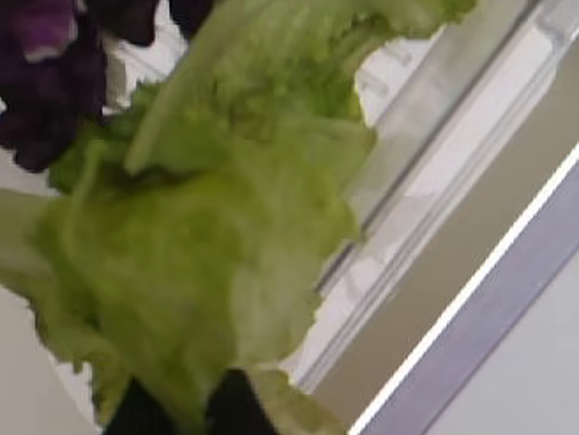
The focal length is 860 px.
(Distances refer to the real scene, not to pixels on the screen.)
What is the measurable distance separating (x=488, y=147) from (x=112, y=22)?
0.374 ft

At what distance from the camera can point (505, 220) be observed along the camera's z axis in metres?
0.242

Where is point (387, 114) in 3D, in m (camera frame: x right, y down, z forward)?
(0.028, -0.030, 0.254)

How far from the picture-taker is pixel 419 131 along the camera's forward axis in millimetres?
256

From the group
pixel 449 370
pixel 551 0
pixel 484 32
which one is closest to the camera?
pixel 551 0

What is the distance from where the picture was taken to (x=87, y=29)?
0.729ft

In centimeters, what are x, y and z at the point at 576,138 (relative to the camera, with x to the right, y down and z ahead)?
(7.5, -2.1, 23.7)

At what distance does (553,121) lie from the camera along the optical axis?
248 millimetres

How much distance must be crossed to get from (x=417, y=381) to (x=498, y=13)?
0.111 meters

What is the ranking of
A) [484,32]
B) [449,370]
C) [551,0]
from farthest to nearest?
1. [449,370]
2. [484,32]
3. [551,0]

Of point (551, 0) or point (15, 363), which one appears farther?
point (15, 363)

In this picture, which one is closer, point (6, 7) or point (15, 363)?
point (6, 7)

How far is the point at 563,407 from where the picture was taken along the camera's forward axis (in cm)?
27.6

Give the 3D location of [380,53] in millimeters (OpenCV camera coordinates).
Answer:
(26, -47, 249)

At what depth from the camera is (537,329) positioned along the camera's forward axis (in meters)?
0.271

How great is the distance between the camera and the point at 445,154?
258 mm

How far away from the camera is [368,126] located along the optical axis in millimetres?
245

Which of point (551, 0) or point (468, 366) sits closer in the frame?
point (551, 0)

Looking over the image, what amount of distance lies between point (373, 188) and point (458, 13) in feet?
0.180

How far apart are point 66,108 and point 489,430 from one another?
0.530 ft

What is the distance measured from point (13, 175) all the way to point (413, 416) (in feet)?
0.471

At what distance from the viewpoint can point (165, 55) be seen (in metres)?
0.247

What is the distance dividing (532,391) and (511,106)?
87mm
